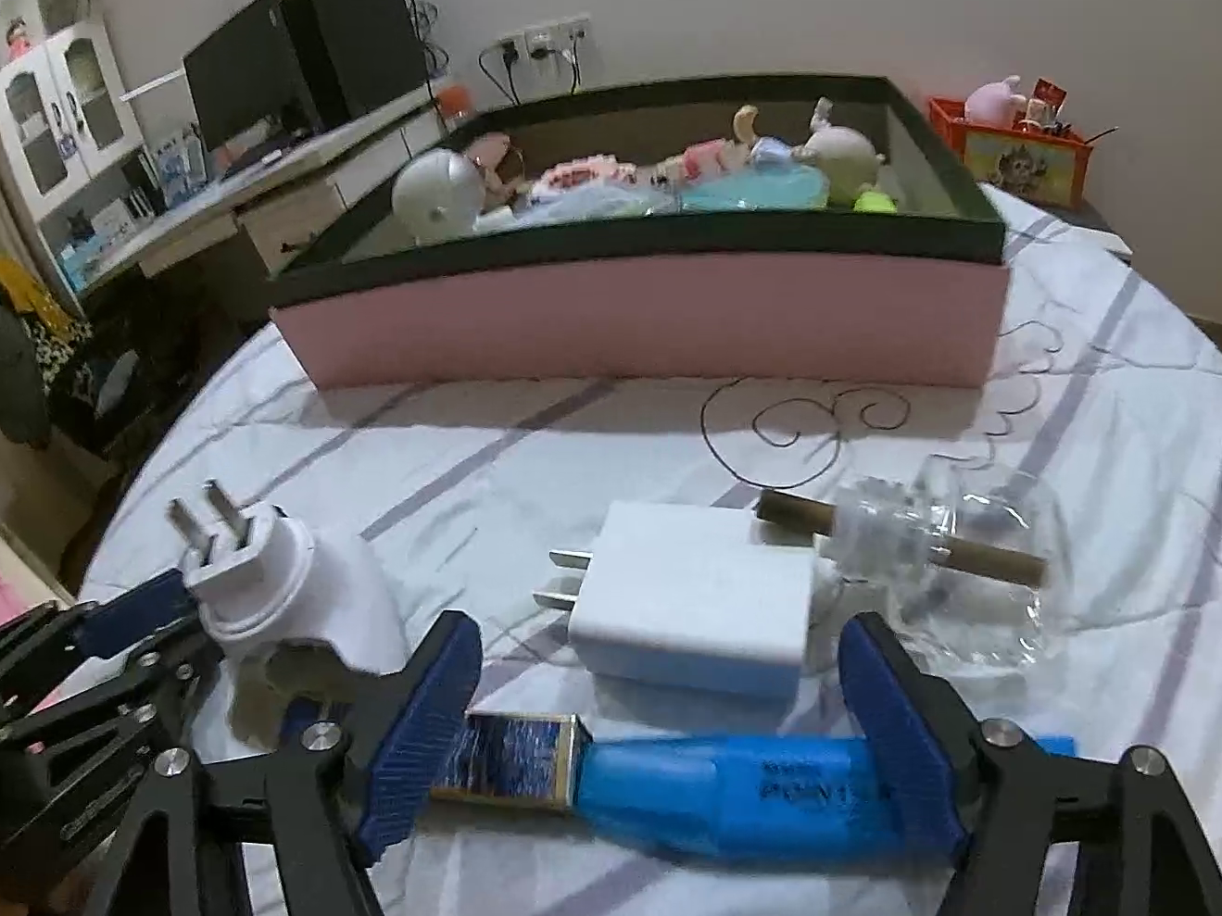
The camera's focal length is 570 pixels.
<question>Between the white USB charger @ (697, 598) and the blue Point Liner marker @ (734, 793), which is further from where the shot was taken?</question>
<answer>It's the white USB charger.</answer>
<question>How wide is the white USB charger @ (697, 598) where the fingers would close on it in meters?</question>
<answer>Roughly 0.048 m.</answer>
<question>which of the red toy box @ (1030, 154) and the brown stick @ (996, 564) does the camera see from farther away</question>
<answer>I'd go with the red toy box.</answer>
